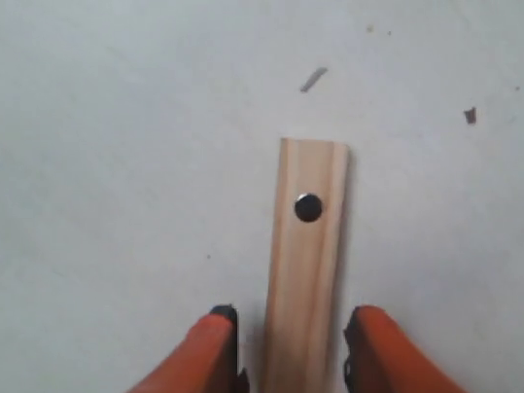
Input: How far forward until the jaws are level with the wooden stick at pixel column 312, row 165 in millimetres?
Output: around 12 millimetres
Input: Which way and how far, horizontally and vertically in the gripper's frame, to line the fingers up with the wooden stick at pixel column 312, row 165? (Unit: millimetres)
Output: right by 4 millimetres, up by 42 millimetres
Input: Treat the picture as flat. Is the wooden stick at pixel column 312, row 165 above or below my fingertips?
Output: above
